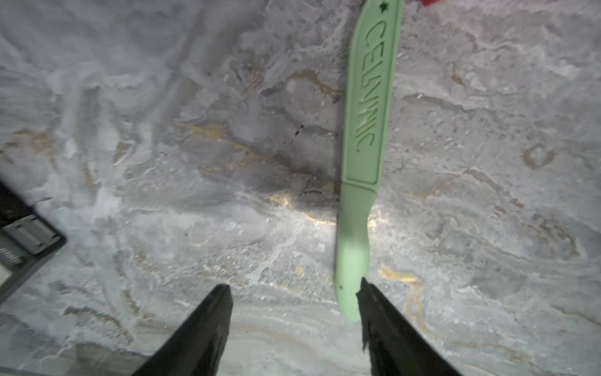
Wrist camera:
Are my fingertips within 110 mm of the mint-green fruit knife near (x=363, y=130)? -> yes
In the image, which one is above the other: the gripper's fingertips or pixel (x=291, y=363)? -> the gripper's fingertips
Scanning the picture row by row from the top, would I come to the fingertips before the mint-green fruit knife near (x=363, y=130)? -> no
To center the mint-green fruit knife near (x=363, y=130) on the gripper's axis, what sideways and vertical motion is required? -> right: 33 mm and up: 61 mm
